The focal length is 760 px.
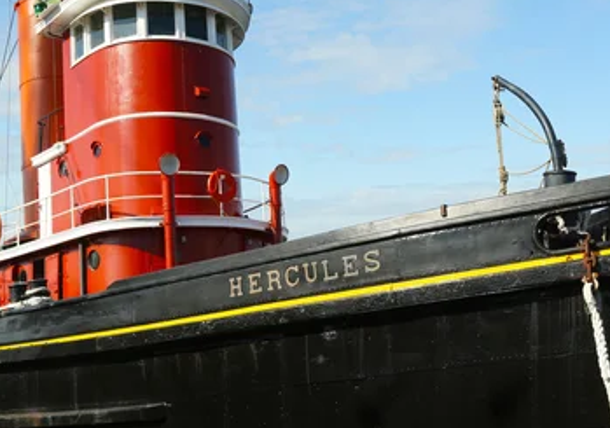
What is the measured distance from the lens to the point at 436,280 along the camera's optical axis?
582 centimetres

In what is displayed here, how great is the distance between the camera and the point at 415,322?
235 inches

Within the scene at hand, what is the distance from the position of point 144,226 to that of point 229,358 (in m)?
2.38

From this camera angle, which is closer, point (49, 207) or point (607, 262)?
point (607, 262)

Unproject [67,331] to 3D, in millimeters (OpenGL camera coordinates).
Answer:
(-2467, -1217, -7804)

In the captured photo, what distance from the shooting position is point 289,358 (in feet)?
21.3

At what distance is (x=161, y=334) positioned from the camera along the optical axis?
278 inches

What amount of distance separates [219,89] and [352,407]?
17.4ft

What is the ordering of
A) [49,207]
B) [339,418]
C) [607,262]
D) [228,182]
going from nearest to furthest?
[607,262] < [339,418] < [228,182] < [49,207]

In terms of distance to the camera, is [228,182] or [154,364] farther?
[228,182]

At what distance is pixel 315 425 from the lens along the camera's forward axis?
253 inches

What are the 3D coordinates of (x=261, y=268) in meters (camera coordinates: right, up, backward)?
(-0.38, -0.47, -6.55)

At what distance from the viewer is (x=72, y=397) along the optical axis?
7.96 m

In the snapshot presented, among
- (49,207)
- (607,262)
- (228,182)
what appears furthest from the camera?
(49,207)

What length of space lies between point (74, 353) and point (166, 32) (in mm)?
4343

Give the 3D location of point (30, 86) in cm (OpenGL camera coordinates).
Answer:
(-437, 202, -1222)

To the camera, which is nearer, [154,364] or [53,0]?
[154,364]

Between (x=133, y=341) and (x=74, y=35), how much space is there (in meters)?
5.10

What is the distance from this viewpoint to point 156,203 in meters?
9.37

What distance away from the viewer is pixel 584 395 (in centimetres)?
549

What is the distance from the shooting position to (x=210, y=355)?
272 inches

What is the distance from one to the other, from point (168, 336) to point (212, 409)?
31.3 inches

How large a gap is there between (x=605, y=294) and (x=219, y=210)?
5.29 metres
